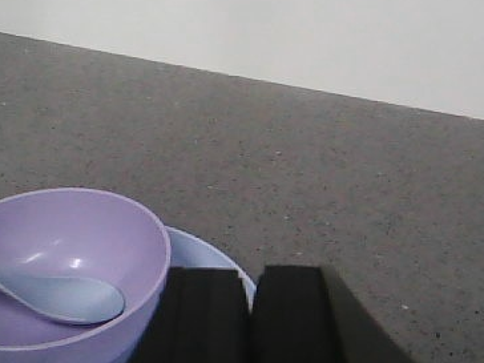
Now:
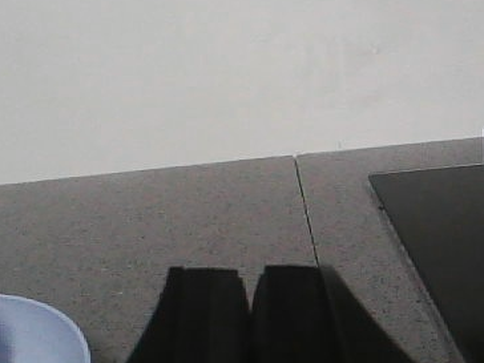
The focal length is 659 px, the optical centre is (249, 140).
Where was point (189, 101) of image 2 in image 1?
[397, 41]
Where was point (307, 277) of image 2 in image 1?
on the gripper
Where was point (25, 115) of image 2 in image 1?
[236, 12]
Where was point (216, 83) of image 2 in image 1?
[431, 30]
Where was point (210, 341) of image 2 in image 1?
on the gripper
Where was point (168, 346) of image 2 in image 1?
on the gripper
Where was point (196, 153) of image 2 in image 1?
[388, 92]
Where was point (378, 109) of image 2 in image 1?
out of view
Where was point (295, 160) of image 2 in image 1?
out of view
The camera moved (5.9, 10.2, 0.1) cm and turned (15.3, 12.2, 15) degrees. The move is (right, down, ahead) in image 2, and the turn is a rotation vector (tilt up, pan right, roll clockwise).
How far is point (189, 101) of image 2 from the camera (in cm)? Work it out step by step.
In image 1: (397, 41)
Lens distortion: small
Without the rotation = (397, 41) rotated by (-15.3, -12.2, -15) degrees = (248, 201)
Disparity in y = 201 - 101 = 100 px
Pixels from centre = 201 - 140 = 61 px
Depth = (focal length * move down - pixels from centre * move ahead) / disparity = (659 * 10.2 - 61 * 0.1) / 100 = (6721.8 - 6.1) / 100 = 6715.7 / 100 = 67.2 cm
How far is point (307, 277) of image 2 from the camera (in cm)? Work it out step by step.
In image 1: it moves with the camera, so can't triangulate
Depth by eye ~ 10.9 cm
